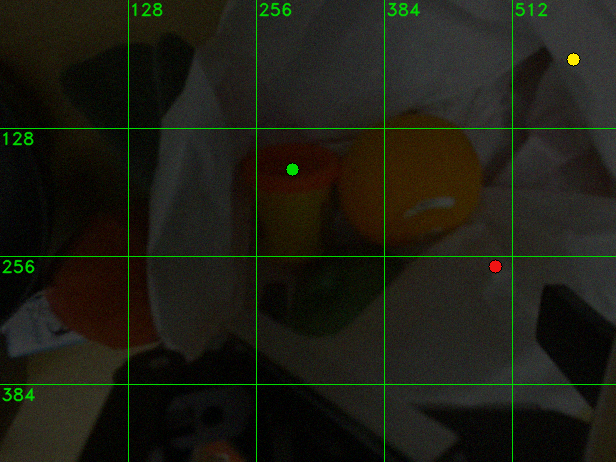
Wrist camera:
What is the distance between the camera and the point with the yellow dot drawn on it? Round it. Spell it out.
twenty-one centimetres
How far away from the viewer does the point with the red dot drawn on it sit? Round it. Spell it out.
twenty-two centimetres
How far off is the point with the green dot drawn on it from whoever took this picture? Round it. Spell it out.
twenty-five centimetres
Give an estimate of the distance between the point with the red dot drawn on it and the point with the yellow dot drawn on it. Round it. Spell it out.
ten centimetres
